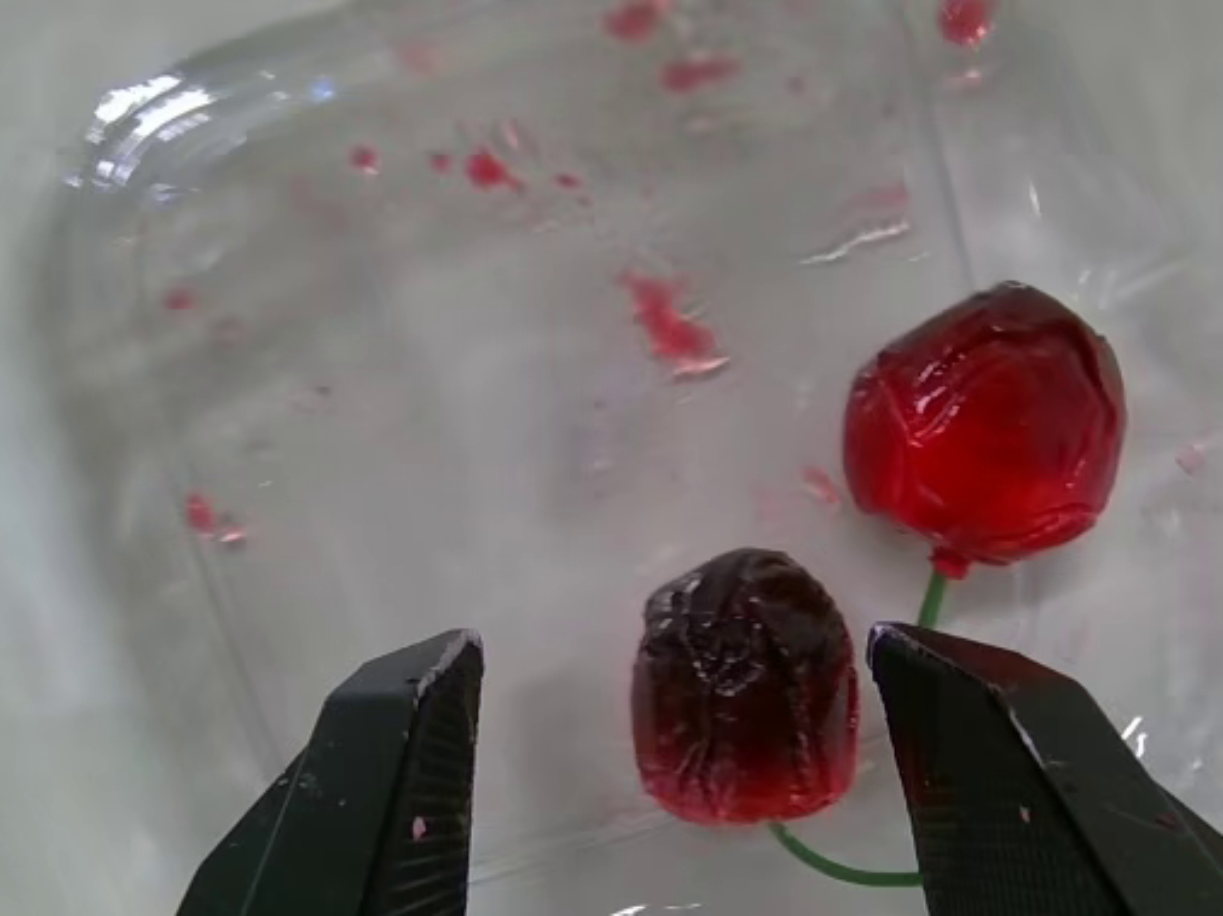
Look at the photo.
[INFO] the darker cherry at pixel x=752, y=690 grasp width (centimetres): 2.5
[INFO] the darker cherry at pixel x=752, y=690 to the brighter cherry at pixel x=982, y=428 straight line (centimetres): 3.7
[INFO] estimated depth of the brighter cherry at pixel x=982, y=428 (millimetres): 100
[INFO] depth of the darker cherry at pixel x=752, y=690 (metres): 0.098
